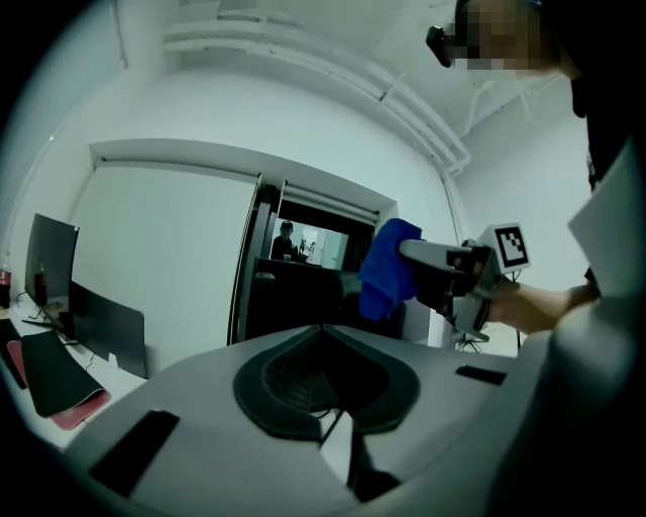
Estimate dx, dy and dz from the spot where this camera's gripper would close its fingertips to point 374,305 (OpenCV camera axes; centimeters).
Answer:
(7.2, 2.4, 10.2)

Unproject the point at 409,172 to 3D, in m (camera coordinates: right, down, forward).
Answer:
(0.804, -0.744, 1.179)

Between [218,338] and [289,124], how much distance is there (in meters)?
1.202

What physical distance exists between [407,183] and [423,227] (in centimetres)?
39.5

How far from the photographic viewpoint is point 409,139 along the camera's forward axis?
1394mm

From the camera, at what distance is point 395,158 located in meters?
1.137

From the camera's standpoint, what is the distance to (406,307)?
0.442 metres

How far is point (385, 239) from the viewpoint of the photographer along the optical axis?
0.217 meters

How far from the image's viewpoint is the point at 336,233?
111.6 cm

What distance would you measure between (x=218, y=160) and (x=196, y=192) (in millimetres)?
208

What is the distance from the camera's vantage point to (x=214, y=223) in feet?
2.058

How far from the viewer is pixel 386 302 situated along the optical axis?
0.203 m

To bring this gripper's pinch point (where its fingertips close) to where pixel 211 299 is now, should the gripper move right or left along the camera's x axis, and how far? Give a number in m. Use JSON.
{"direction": "left", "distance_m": 0.484}

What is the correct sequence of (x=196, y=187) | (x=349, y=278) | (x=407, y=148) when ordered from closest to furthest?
(x=349, y=278) < (x=196, y=187) < (x=407, y=148)

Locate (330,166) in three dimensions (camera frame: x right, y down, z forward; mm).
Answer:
(52, -488, 780)

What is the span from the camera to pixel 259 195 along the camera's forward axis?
830mm

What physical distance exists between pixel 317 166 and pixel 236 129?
19.12 inches

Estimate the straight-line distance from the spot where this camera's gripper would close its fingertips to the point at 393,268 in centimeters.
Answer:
13.9

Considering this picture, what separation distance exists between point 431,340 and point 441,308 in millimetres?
1004

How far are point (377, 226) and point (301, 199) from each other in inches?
23.08

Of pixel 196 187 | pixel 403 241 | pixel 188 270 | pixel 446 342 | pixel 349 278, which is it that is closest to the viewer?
pixel 403 241

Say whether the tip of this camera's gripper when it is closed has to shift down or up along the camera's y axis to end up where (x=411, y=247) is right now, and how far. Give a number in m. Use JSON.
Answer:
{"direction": "up", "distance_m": 0.061}

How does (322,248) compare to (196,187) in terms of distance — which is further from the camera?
(322,248)

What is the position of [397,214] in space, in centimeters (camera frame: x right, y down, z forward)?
(50.1, -25.7, 92.8)

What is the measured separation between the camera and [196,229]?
587 millimetres

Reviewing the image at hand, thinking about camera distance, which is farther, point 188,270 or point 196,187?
point 196,187

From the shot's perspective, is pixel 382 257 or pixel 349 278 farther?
pixel 349 278
